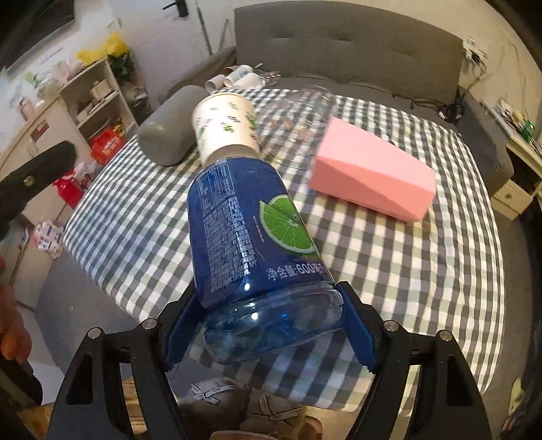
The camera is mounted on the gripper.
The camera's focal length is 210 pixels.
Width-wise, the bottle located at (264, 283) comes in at 5.9 cm.
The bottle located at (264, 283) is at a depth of 7.8 cm.
